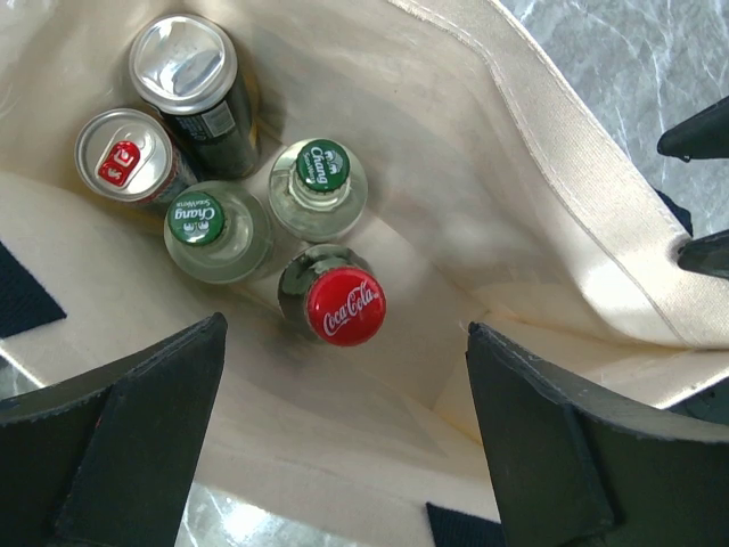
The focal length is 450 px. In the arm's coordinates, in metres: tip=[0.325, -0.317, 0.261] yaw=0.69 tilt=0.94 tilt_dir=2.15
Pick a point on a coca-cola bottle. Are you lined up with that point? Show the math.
Coca-cola bottle: pixel (330, 293)
Spot straight below the gripper: (345, 329)
Offset right in the picture ≈ -0.005 m
Offset up in the picture ≈ 0.012 m
Picture right, in the arm's axes = (cos(yaw), sin(yaw)) = (cos(0.69), sin(0.69)) = (0.771, 0.637)
Picture up, in the arm's axes = (-sin(yaw), cos(yaw)) = (-0.637, 0.771)
Move = offset right × picture right + offset up × picture up = -0.005 × (0.771, 0.637) + 0.012 × (-0.637, 0.771) = (-0.011, 0.006) m
Goal = tip + move = (0.325, -0.317) + (-0.011, 0.006) = (0.314, -0.311) m
Distance to move = √((-0.011)² + 0.006²) = 0.013 m
Lined up (within 0.02 m)? 0.013 < 0.02, so yes
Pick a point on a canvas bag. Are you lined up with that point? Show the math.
Canvas bag: pixel (513, 221)
Spot straight below the gripper: (345, 329)
Offset right in the picture ≈ 0.104 m
Offset up in the picture ≈ 0.055 m
Picture right, in the arm's axes = (cos(yaw), sin(yaw)) = (cos(0.69), sin(0.69)) = (0.771, 0.637)
Picture up, in the arm's axes = (-sin(yaw), cos(yaw)) = (-0.637, 0.771)
Move = offset right × picture right + offset up × picture up = 0.104 × (0.771, 0.637) + 0.055 × (-0.637, 0.771) = (0.045, 0.109) m
Goal = tip + move = (0.325, -0.317) + (0.045, 0.109) = (0.370, -0.208) m
Distance to move = √(0.045² + 0.109²) = 0.118 m
Lined up (within 0.02 m)? 0.118 ≥ 0.02, so no
